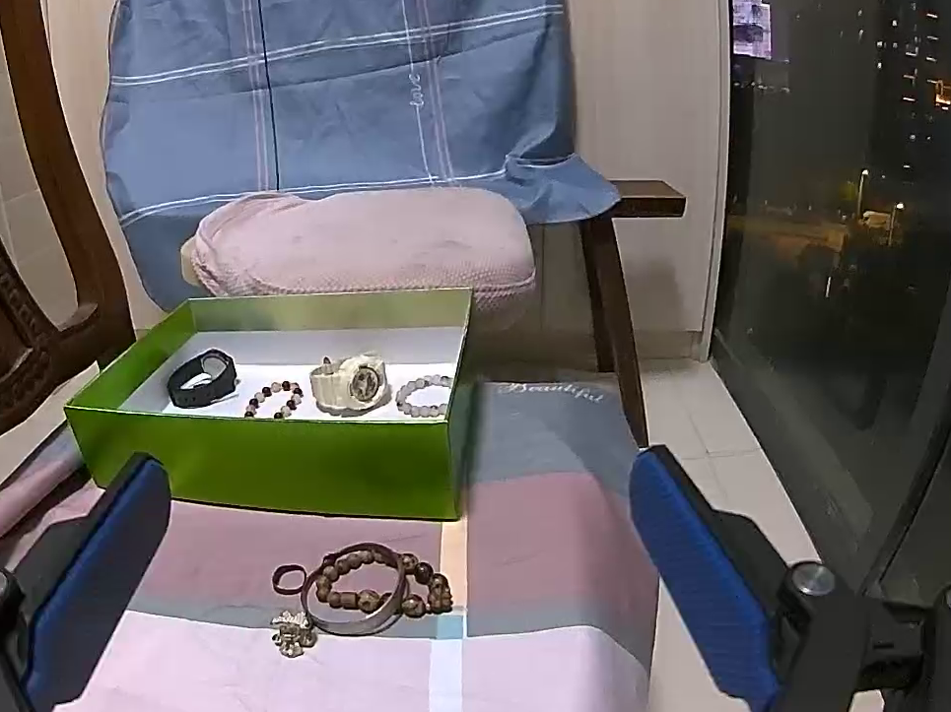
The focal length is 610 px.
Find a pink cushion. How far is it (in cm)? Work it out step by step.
Position in the image: (359, 241)
Opposite edges: (190, 237), (531, 246)
Span in pixels = sqrt((531 - 190)^2 + (246 - 237)^2) = 341 px
True span ≈ 39.3 cm
Depth = focal length * true span / span in pixels = 610 * 39.3 / 341 = 70.3 cm
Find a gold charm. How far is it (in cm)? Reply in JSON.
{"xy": [292, 631], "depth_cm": 27.9}
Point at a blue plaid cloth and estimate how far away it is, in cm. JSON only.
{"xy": [344, 32], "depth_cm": 111.9}
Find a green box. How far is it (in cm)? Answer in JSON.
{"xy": [277, 464], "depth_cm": 35.6}
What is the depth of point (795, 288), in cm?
94.1
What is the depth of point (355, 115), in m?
1.160
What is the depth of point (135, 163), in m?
1.107
